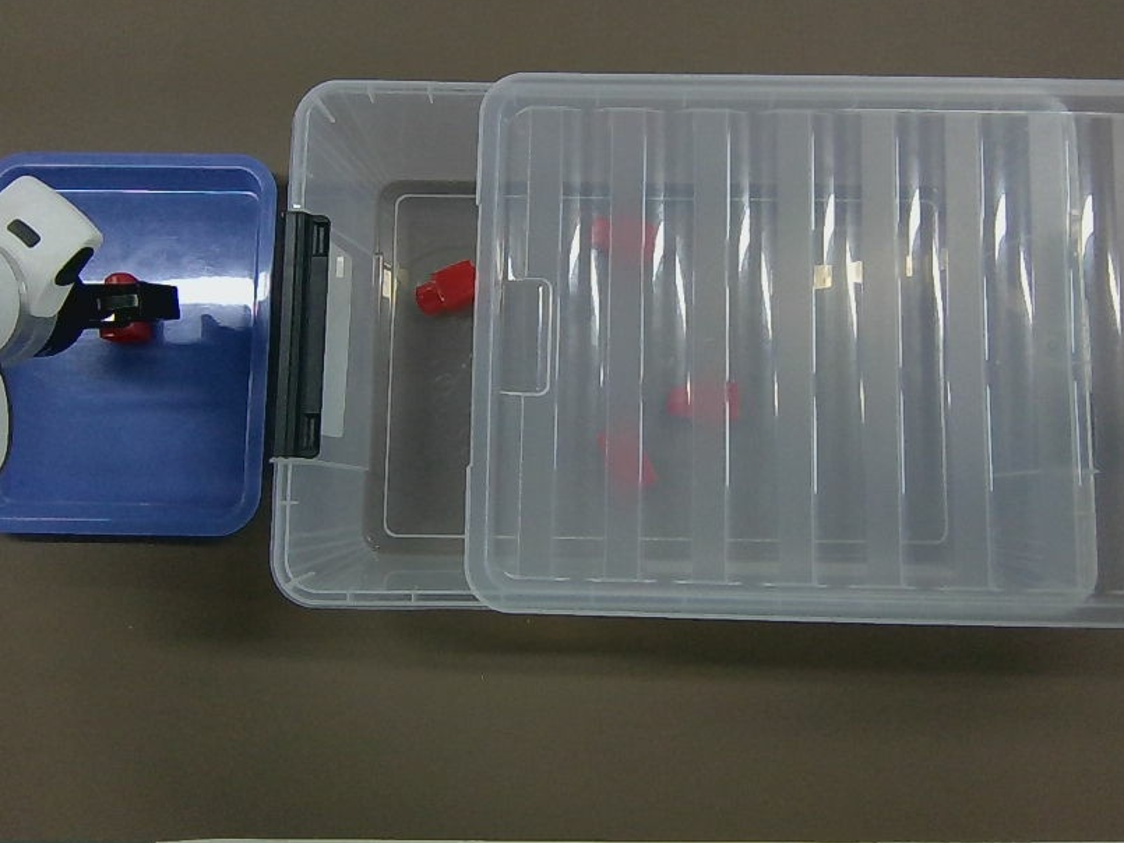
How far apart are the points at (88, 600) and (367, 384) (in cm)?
30.2
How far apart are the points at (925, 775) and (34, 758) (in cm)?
75.9
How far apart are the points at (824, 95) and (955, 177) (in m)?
0.11
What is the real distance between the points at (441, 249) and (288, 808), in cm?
50.1
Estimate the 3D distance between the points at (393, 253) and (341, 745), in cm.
43.2
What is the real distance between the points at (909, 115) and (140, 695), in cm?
78.2
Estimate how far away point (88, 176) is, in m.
0.85
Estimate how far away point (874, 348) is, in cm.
68.2
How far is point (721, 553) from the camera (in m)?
0.67
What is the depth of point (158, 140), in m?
0.88
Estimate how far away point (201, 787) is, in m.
0.81
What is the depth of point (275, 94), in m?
0.89
